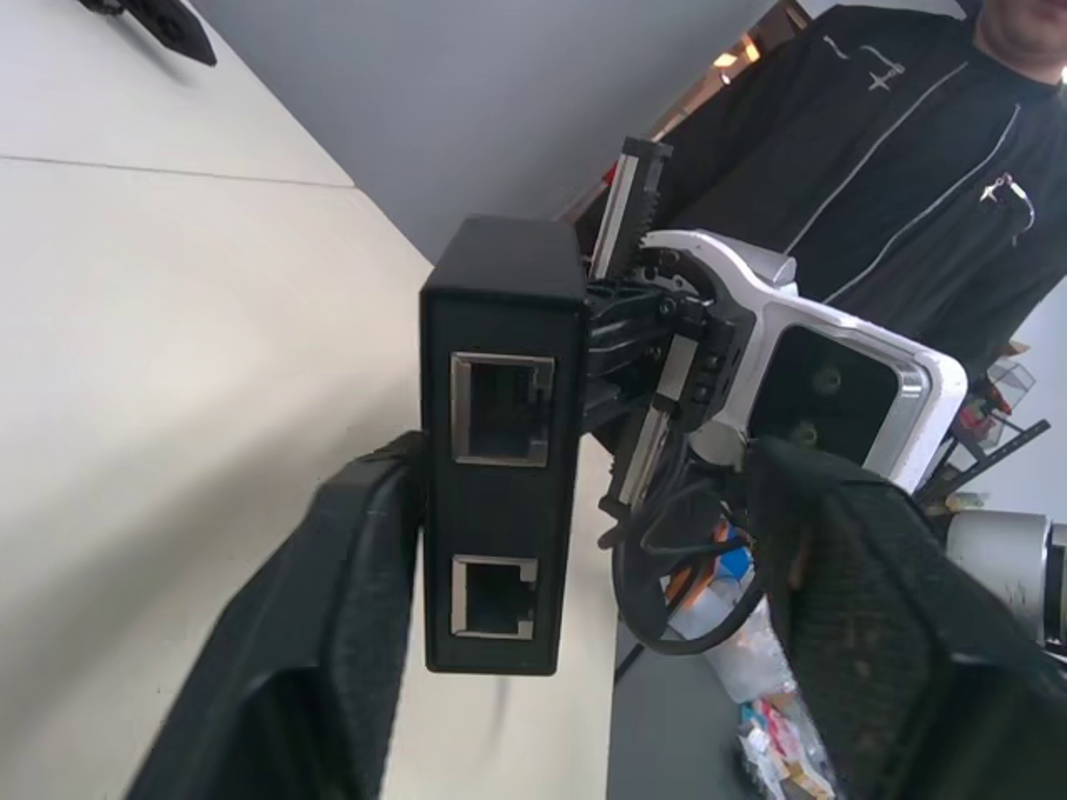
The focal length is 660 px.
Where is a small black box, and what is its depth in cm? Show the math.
Pixel: (505, 312)
Edge pixels: (428, 443), (577, 447)
Span in pixels = √((577 − 428)² + (447 − 443)²) = 149 px
Real span ≈ 2.0 cm
Depth = focal length × real span / span in pixels = 660 × 2.0 / 149 = 8.9 cm
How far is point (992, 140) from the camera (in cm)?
78.5
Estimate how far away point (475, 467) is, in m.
0.087
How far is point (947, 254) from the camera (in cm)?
80.7
